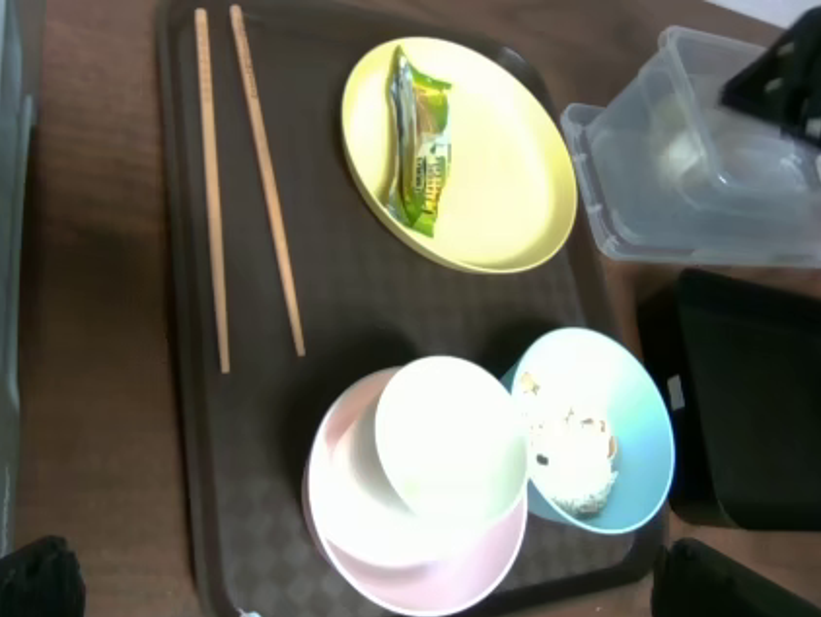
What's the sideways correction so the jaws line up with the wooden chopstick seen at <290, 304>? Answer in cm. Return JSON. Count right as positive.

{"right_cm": -4.1}

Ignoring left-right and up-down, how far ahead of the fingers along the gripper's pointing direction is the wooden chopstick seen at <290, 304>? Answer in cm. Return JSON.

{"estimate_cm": 26.3}

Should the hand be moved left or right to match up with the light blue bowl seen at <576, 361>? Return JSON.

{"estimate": "right"}

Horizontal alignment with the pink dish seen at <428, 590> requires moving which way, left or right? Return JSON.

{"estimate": "right"}

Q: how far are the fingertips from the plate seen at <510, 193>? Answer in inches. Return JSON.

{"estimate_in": 16.0}

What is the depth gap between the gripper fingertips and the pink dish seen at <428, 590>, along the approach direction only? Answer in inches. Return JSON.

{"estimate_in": 6.0}

